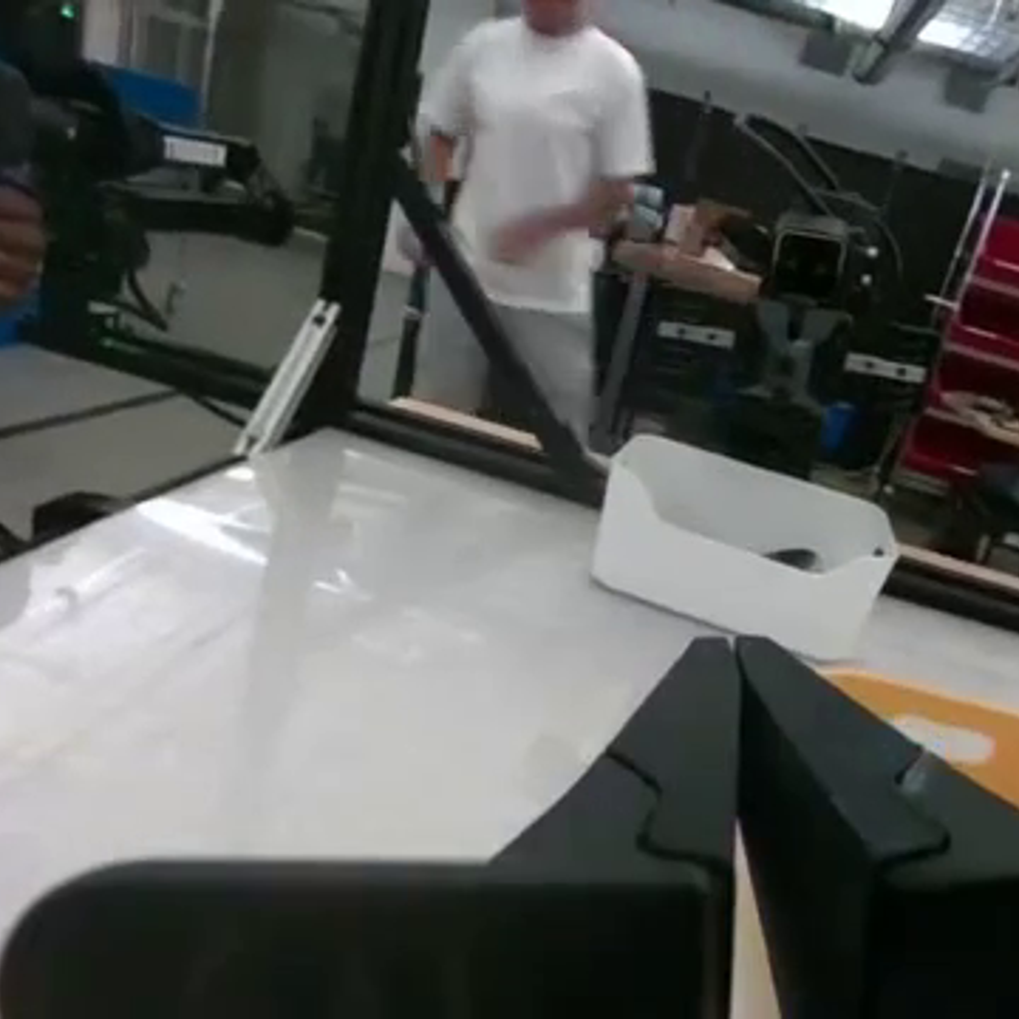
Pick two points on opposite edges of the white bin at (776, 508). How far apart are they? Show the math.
True size ≈ 18.2 cm
Edge pixels: (606, 504), (878, 591)
Size in the image = √((878 - 606)² + (591 - 504)²) = 286 px
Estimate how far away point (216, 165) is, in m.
0.770
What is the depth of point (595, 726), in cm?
44.9
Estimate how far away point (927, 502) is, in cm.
383.5
